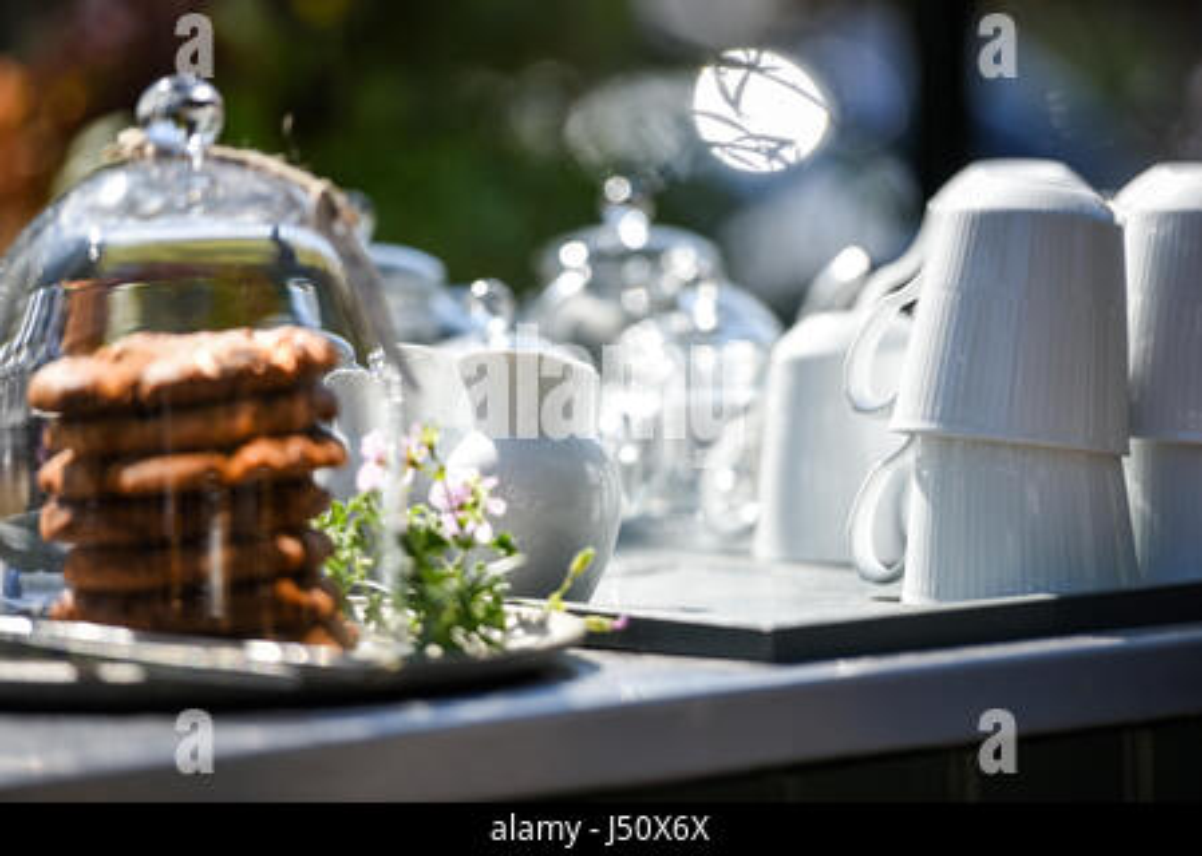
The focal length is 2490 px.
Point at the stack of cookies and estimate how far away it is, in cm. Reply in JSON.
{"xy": [194, 482], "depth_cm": 69.6}
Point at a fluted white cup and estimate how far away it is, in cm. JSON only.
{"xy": [997, 520], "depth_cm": 82.5}
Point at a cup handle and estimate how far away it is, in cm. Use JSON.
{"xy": [874, 512], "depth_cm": 89.4}
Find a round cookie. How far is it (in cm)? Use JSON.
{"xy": [180, 370], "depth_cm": 69.4}
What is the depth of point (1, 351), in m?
0.804
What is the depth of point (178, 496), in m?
0.695
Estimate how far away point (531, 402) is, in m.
0.850
